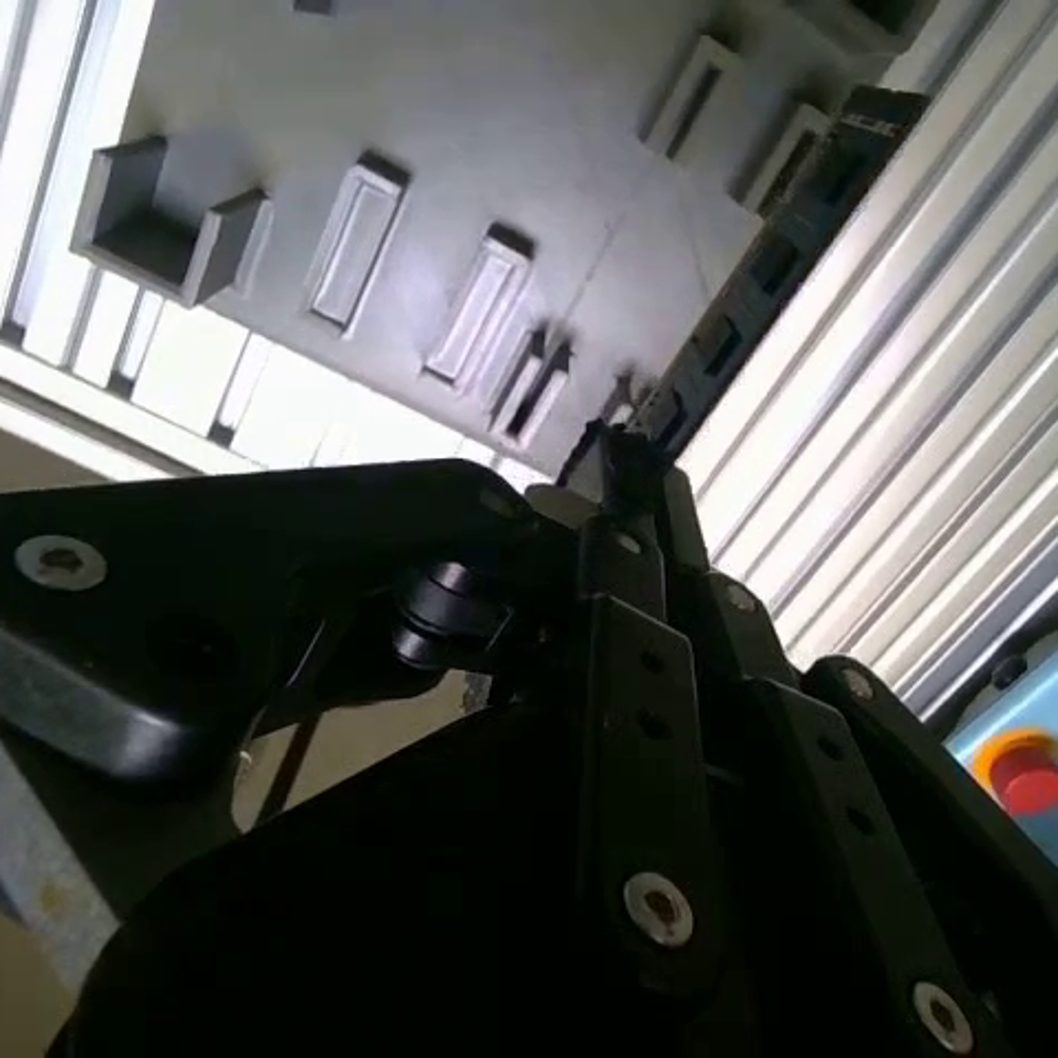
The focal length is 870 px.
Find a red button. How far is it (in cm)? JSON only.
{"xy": [1028, 776], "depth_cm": 35.7}
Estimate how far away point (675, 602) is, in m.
0.121
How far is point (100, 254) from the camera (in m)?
0.263
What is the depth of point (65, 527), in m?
0.074
